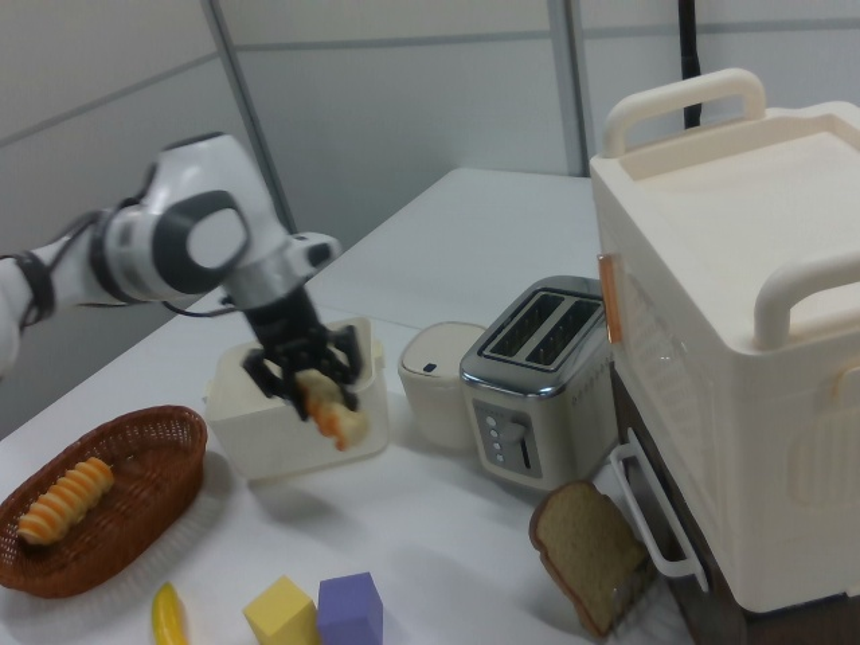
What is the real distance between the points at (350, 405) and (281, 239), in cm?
21.5
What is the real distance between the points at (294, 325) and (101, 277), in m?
0.20
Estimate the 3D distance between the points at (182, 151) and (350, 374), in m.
0.31
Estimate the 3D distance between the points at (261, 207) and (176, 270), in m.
0.13
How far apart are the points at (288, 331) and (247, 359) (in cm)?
8.8
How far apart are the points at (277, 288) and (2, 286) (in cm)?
29.8
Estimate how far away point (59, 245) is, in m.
0.78
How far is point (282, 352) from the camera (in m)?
0.93
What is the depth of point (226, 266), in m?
0.79
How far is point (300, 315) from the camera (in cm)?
89.0
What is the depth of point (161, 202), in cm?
75.9
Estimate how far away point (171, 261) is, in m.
0.74
